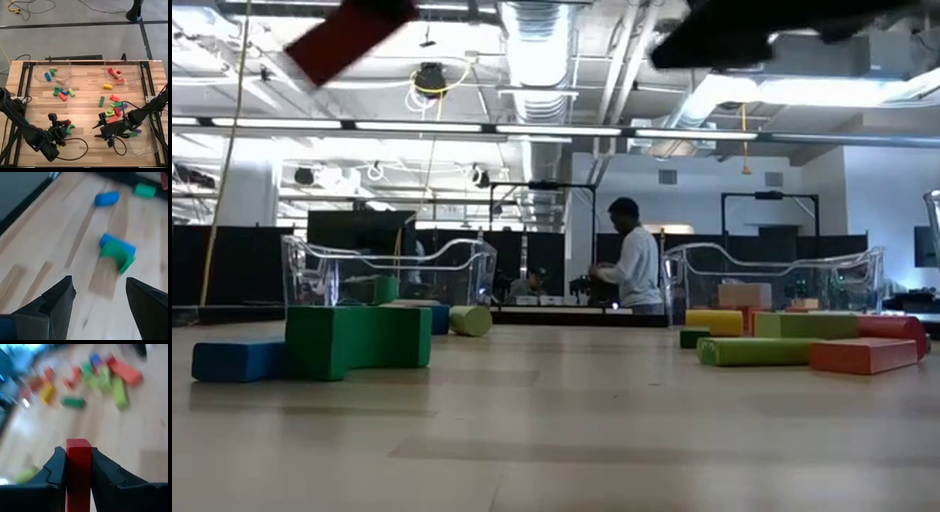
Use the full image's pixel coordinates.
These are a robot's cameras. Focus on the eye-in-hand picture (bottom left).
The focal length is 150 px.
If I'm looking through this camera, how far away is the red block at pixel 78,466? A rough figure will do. Approx. 9 centimeters
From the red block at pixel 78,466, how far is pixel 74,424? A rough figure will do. Approx. 30 centimeters
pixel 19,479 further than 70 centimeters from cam No
